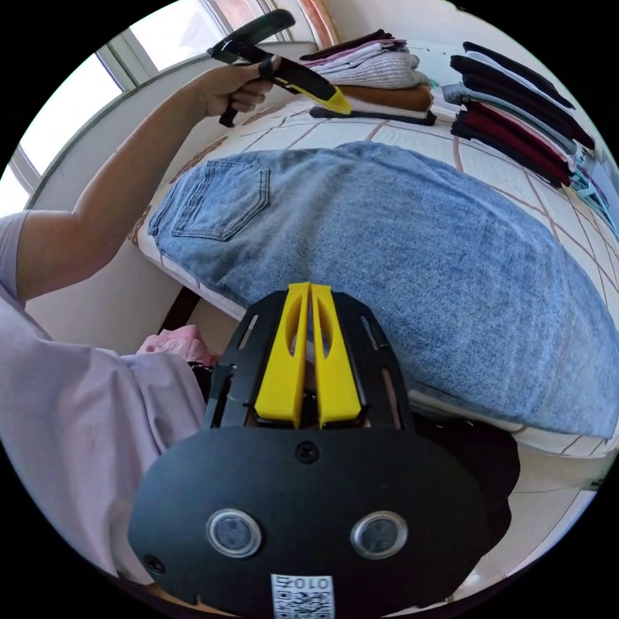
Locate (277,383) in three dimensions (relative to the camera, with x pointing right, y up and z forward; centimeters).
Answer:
(-1.2, -2.8, 6.8)

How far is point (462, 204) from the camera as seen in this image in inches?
6.42

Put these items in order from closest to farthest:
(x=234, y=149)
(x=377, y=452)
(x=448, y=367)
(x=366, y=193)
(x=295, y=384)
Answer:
(x=377, y=452) → (x=295, y=384) → (x=448, y=367) → (x=366, y=193) → (x=234, y=149)

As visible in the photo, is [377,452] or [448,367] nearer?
[377,452]

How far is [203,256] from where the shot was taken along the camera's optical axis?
0.896ft

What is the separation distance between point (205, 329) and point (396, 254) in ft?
4.267

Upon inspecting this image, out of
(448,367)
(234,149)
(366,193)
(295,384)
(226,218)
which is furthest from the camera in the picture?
(234,149)

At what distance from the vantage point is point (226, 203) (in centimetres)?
28.1

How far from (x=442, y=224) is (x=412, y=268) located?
0.238 ft

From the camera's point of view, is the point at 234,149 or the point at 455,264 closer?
the point at 455,264

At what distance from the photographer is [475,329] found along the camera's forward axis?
13.8 centimetres

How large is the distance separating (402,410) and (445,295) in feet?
0.486

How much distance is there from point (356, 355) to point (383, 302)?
0.115m

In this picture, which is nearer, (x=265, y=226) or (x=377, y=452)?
(x=377, y=452)

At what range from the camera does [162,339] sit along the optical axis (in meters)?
0.470

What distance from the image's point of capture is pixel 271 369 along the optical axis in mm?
72

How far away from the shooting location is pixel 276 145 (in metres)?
0.429

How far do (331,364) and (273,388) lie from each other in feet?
0.082

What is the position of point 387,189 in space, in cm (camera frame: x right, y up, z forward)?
(9.9, 15.4, 20.1)

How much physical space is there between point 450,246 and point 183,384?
38.5 centimetres

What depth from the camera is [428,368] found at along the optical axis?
151 millimetres

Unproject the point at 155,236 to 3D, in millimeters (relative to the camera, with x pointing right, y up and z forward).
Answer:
(-360, 171, 334)

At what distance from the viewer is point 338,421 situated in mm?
60
